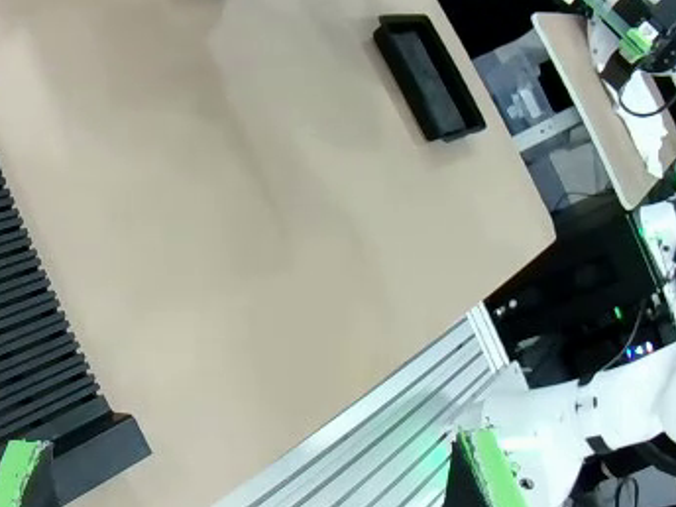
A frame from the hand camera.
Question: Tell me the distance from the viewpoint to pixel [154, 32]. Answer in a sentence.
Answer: From where the picture was taken, pixel [154, 32] is about 64.2 cm away.

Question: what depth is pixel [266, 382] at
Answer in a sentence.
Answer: Pixel [266, 382] sits 59.4 cm from the camera.

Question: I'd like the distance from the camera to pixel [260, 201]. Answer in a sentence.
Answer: From where the picture was taken, pixel [260, 201] is about 66.6 cm away.

